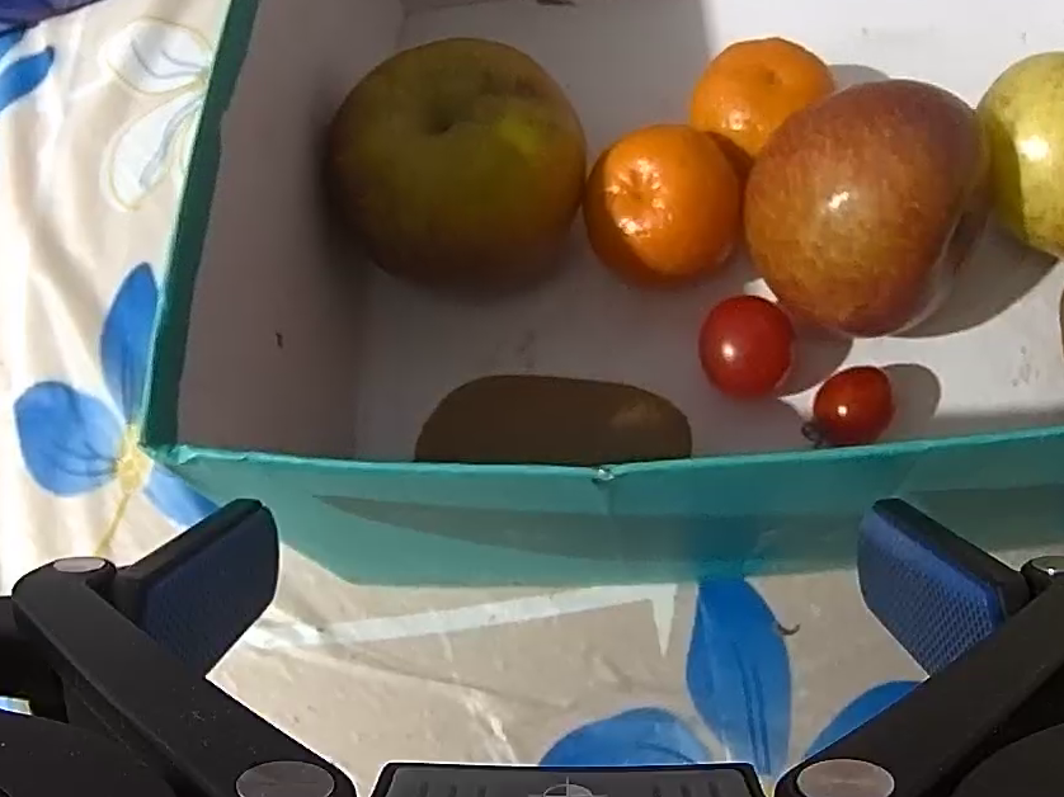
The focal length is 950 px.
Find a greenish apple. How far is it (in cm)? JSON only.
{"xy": [453, 161], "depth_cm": 22.9}
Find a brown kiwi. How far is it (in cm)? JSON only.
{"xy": [554, 416], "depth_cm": 21.6}
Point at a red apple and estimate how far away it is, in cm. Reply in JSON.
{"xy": [862, 202], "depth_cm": 20.8}
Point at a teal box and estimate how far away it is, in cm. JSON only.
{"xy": [829, 504], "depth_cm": 15.6}
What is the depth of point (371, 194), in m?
0.232
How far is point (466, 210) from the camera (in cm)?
23.0
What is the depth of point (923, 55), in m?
0.298
